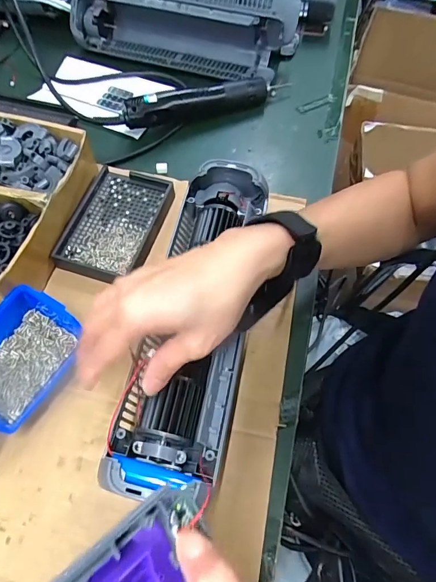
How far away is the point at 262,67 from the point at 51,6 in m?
0.34

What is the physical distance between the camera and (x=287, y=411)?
361 millimetres

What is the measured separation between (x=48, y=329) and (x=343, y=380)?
30.2cm

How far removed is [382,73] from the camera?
1284 mm

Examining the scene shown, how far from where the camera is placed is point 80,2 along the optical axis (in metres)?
0.56

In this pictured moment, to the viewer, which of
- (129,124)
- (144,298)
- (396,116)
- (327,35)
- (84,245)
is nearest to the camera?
(144,298)

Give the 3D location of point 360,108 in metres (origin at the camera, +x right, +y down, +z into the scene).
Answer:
(0.319, -0.414, 0.914)

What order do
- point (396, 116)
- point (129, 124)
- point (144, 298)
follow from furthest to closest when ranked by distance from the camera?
point (396, 116) > point (129, 124) > point (144, 298)

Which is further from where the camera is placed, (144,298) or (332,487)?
(332,487)

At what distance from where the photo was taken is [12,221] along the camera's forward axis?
37.7 cm

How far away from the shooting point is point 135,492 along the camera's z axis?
256 millimetres

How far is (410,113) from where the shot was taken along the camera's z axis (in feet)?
3.07

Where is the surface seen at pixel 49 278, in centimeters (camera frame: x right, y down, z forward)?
(-18.3, -1.4, 41.8)

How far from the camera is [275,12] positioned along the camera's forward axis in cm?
56.1

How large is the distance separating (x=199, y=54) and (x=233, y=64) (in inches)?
2.12

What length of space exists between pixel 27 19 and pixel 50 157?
15.53 inches

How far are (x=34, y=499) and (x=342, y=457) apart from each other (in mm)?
289

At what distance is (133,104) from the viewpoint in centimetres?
48.5

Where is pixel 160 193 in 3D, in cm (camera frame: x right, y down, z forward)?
(-6.8, -11.3, 45.4)

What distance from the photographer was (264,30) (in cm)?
54.1

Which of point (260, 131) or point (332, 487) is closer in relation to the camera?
point (332, 487)

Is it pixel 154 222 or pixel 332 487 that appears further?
pixel 154 222

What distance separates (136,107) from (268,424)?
0.40 meters
